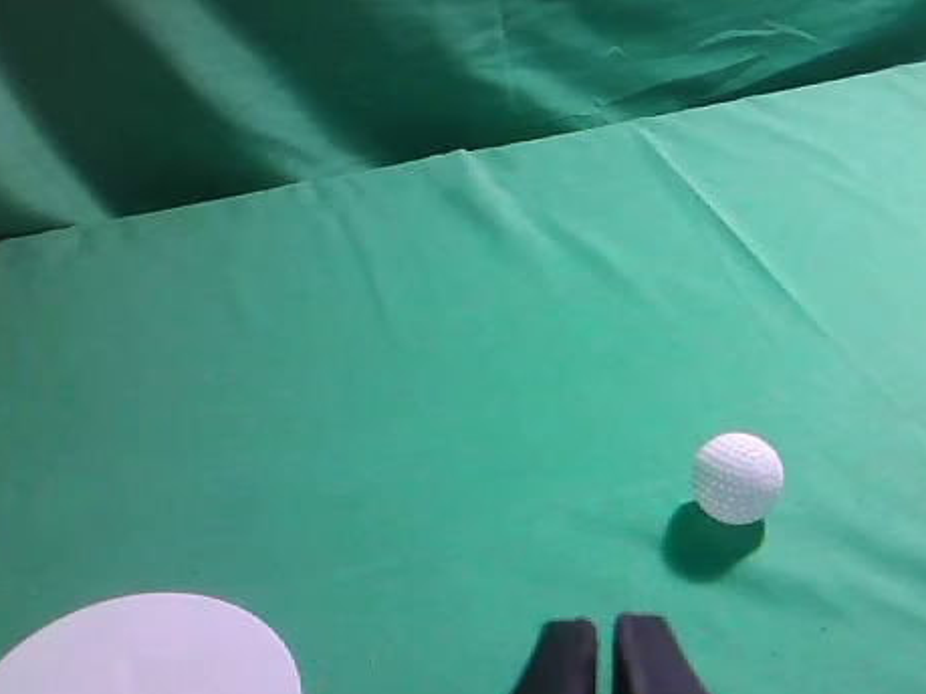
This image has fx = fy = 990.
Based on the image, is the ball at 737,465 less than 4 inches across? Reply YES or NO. YES
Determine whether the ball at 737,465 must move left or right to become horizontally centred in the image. Left
